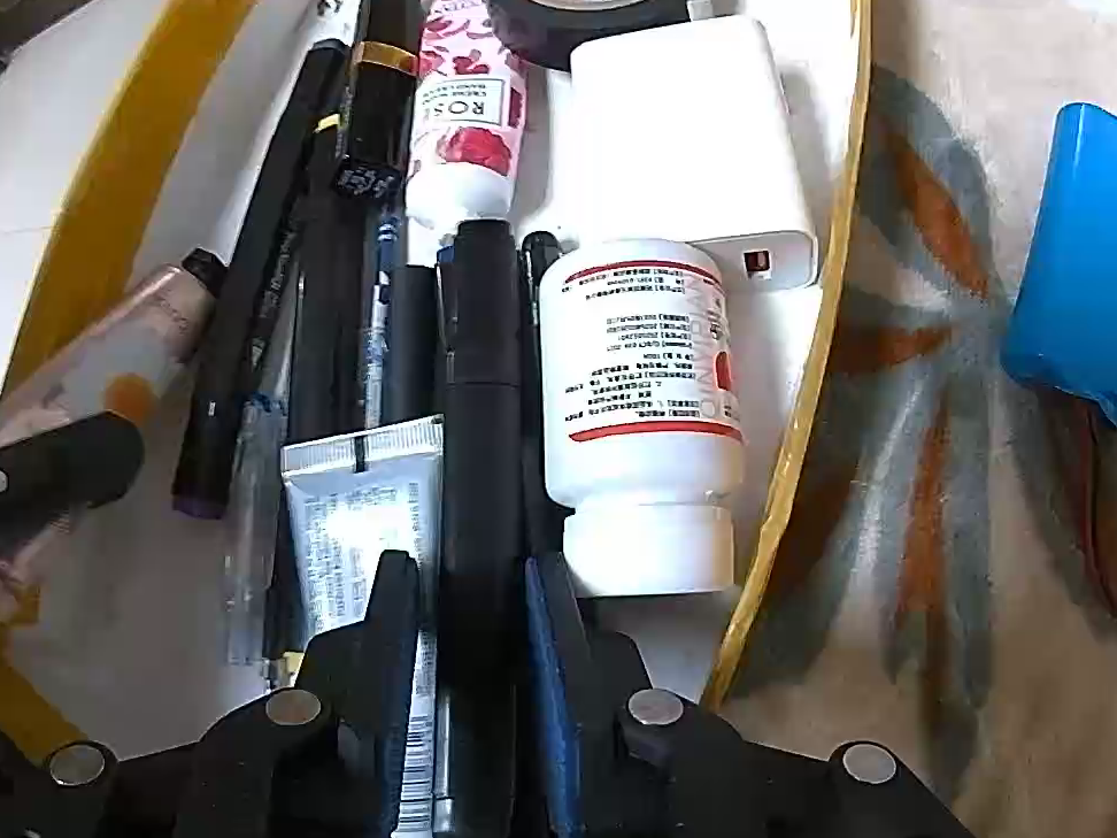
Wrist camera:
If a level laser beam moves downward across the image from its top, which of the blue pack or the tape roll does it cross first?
the tape roll
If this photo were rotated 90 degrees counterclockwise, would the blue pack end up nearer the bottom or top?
top
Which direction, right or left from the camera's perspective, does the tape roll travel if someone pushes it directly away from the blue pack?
left
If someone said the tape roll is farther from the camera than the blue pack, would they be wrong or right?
right
